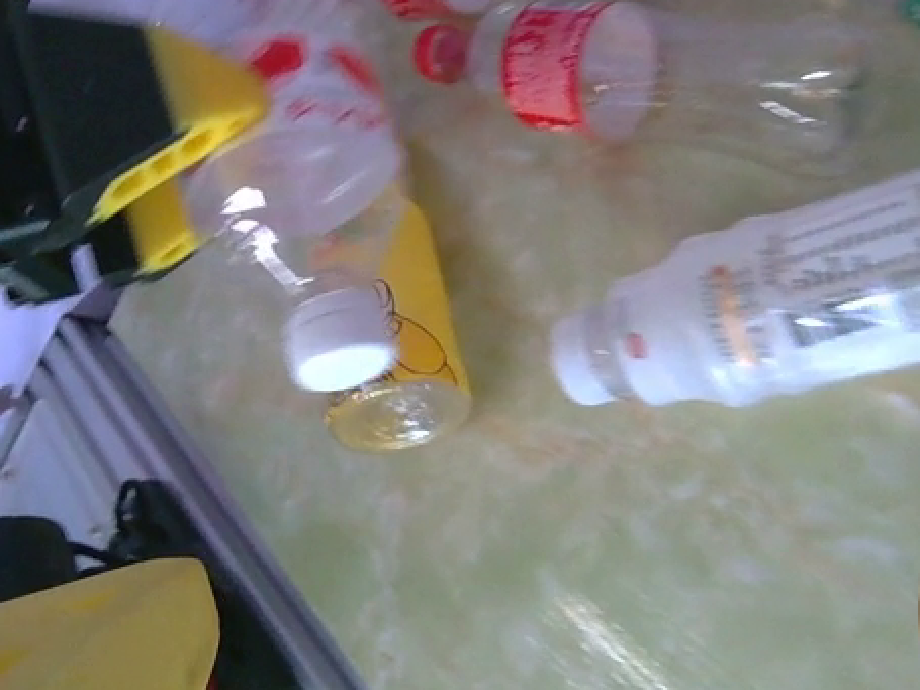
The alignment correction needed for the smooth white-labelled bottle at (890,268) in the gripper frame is 103 millimetres to the right and 27 millimetres down.
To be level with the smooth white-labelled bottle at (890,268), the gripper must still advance 152 millimetres.
